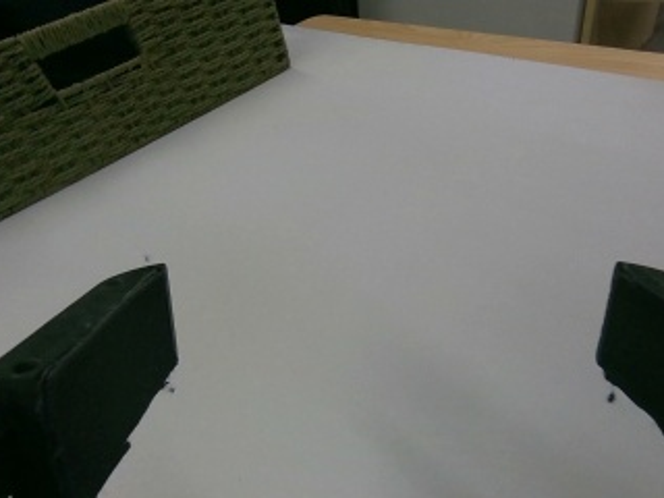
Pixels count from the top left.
Could you estimate how far the surface at x=418, y=303 is from the camera? Use m.
0.229 m
Okay, the surface at x=88, y=272 versus the surface at x=662, y=258: which one's closer to the camera?
The surface at x=662, y=258
Tell me how far into the scene the surface at x=368, y=243 sits, measured from the camera. Use m.
0.270 m
Need the closer of the surface at x=494, y=241 and the surface at x=540, y=67 to the camera.
The surface at x=494, y=241
Is the surface at x=592, y=198 more than 0.12 m from where the picture was taken?
Yep
I'm wondering how far the surface at x=592, y=198 is from the surface at x=88, y=272. Use m.
0.324 m
Measure the straight-line distance from the surface at x=662, y=258 to the surface at x=418, y=303. Use m.
0.122 m
